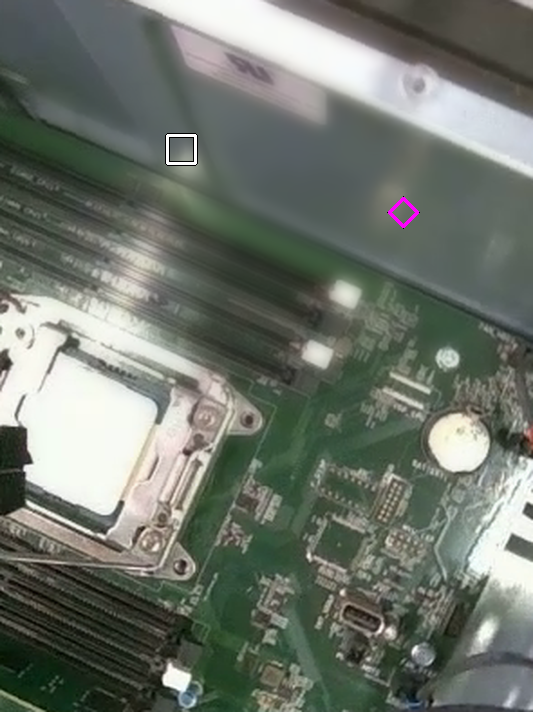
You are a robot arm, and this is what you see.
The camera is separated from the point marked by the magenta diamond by 17.8 cm.
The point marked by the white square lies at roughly 21.5 cm from the camera.
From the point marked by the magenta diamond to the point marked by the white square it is 7.3 cm.
